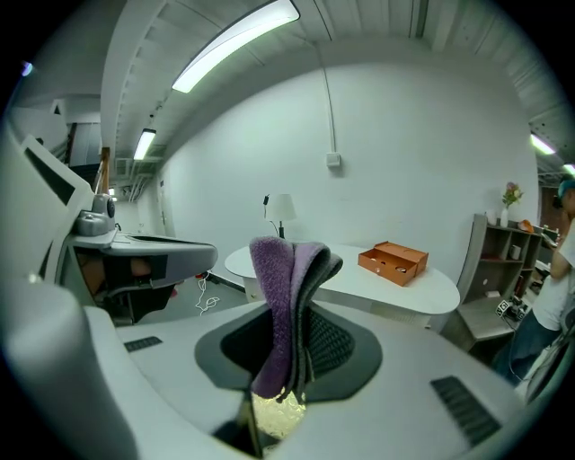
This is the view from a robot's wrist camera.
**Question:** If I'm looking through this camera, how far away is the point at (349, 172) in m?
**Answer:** 0.80 m.

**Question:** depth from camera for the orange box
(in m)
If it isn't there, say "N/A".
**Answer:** 0.54 m.

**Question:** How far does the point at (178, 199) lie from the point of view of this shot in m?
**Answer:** 2.10 m.

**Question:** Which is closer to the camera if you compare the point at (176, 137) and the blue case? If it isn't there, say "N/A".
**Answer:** N/A

